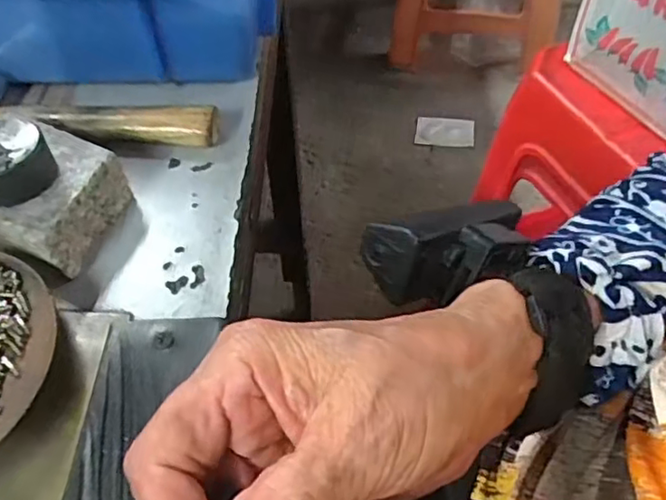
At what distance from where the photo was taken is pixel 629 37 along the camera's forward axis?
51.2cm

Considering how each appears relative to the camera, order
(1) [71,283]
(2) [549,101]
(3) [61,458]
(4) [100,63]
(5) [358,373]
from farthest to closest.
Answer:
1. (2) [549,101]
2. (4) [100,63]
3. (1) [71,283]
4. (3) [61,458]
5. (5) [358,373]

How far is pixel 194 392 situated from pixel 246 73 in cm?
25.3

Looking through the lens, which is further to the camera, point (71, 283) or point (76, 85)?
point (76, 85)

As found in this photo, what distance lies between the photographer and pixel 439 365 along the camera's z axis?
178 mm

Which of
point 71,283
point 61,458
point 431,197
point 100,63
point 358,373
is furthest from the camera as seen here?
point 431,197

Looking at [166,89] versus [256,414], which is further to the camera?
[166,89]

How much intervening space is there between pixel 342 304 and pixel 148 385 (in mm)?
886

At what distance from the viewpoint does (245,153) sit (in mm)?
331

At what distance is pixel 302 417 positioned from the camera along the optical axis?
0.17 meters

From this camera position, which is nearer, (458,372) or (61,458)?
(458,372)

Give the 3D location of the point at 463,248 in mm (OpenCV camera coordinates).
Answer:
(50, -1, 239)

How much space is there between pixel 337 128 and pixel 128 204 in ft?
3.73

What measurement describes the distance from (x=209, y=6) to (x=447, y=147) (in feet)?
3.57

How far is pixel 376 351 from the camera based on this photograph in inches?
6.94

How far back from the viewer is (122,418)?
223 mm

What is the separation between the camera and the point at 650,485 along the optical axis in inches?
8.15

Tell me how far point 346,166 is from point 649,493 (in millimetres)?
1141

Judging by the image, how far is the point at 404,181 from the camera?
4.312 ft

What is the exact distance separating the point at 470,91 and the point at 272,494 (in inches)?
58.67

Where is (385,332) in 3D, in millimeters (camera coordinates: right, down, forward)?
(16, 25, 183)

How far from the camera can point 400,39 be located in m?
1.55

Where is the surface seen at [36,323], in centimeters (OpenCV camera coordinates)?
(-12.1, 3.0, 24.8)
